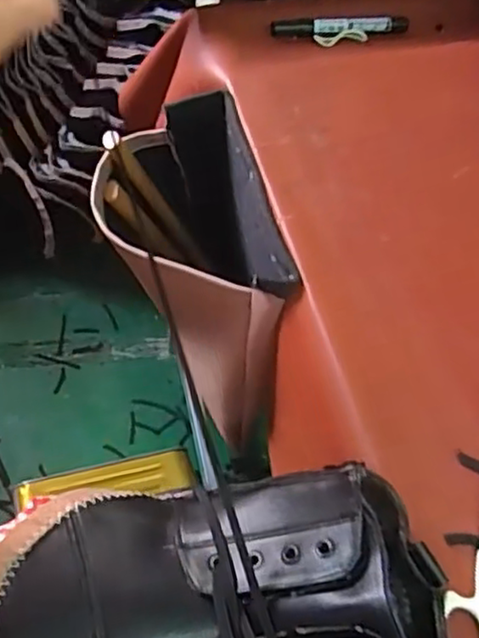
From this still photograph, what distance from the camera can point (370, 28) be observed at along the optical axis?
2.197 feet

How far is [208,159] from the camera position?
0.622 metres

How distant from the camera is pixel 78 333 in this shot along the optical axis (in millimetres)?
1200

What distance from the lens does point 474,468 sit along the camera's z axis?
1.390 ft

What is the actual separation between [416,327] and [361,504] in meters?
0.155

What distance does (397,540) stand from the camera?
15.09 inches

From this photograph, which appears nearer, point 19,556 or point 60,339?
point 19,556

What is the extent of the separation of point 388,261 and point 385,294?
0.028m

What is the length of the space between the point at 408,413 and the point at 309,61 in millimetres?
346

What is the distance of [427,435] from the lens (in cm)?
43.9

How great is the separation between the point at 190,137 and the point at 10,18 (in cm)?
28.4

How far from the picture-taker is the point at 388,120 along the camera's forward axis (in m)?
0.573

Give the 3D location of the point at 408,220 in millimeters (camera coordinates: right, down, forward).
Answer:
(123, -76, 520)

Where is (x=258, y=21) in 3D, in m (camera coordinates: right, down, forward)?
(0.017, -0.290, 0.643)

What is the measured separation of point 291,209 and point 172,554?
0.258 metres

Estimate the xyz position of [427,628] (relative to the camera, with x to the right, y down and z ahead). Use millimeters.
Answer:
(93, 157, 372)

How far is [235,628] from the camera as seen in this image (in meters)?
0.364

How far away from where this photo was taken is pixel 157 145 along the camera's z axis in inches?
23.83

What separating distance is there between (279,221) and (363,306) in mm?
87
